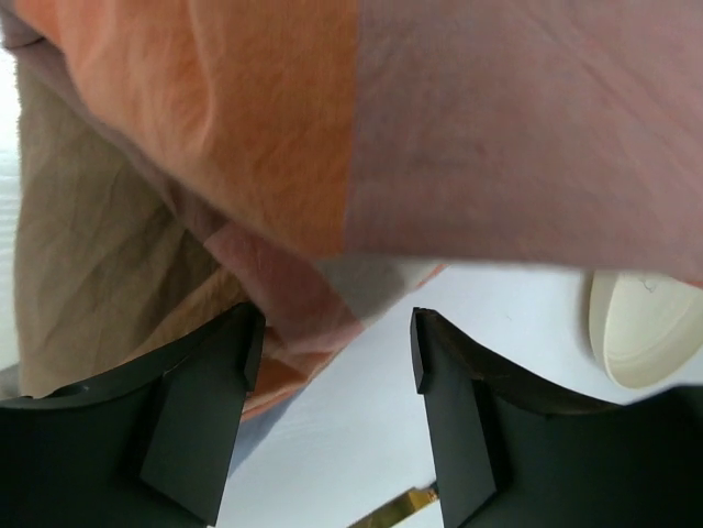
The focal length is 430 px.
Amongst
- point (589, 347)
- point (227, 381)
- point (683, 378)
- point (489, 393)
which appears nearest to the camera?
point (489, 393)

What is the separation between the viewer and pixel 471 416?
0.084 metres

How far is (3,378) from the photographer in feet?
0.472

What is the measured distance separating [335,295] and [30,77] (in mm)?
106

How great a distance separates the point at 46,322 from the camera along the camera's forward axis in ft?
0.418

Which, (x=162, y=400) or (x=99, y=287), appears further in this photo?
(x=99, y=287)

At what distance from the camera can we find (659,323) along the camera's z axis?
36.6 cm

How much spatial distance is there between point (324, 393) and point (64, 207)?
0.460ft

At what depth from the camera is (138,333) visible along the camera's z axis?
13.1 centimetres

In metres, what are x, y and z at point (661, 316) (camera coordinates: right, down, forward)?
(0.264, 0.041, 0.363)

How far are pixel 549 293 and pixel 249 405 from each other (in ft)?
0.704

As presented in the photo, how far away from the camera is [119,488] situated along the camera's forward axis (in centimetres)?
6.9

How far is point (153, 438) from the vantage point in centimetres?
7.8

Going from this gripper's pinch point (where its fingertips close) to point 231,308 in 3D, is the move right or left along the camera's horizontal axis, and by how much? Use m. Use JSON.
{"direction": "left", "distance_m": 0.032}

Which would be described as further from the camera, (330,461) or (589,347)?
(589,347)

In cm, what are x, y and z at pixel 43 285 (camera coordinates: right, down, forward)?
(-9.1, 0.5, 12.5)

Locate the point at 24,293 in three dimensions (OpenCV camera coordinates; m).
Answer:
(-0.097, 0.007, 0.127)

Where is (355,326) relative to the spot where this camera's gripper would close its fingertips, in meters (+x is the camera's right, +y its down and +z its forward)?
(0.007, 0.004, 0.002)

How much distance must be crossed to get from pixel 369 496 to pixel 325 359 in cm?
16.1

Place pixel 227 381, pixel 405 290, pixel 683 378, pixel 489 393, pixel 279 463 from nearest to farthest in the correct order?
pixel 489 393, pixel 227 381, pixel 405 290, pixel 279 463, pixel 683 378

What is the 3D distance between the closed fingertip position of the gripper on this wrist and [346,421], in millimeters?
105

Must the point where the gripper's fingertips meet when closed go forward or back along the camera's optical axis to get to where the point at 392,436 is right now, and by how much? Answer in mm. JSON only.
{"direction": "forward", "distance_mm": 105}

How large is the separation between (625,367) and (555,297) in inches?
5.13

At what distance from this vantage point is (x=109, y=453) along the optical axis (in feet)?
0.210

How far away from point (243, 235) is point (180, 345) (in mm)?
38

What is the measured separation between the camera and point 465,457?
89mm

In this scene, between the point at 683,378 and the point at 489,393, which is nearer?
the point at 489,393
